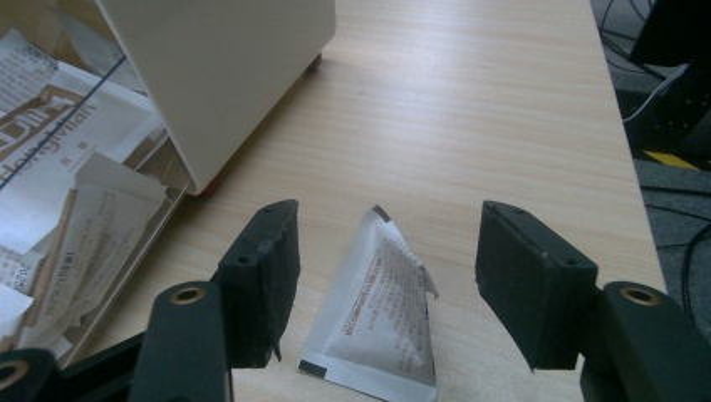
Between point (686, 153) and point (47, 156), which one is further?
point (686, 153)

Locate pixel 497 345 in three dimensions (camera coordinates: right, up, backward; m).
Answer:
(0.053, -0.054, -0.136)

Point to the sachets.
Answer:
(76,168)

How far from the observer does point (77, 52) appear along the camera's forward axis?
0.489 feet

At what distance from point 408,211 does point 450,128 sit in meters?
0.068

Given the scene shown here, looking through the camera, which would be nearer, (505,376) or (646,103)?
(505,376)

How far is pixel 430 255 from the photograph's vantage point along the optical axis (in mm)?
161

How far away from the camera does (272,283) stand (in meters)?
0.075

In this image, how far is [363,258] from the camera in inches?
5.88

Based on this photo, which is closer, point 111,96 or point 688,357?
point 688,357

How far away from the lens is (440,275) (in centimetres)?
15.4

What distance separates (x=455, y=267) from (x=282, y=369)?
0.081 metres

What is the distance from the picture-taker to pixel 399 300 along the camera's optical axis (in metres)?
0.133

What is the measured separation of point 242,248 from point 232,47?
0.367ft

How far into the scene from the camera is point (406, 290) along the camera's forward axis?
5.18 inches

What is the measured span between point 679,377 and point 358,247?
0.116 m

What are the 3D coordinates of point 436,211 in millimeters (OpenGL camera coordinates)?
(39, -5, -176)

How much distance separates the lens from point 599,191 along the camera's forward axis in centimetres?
18.0
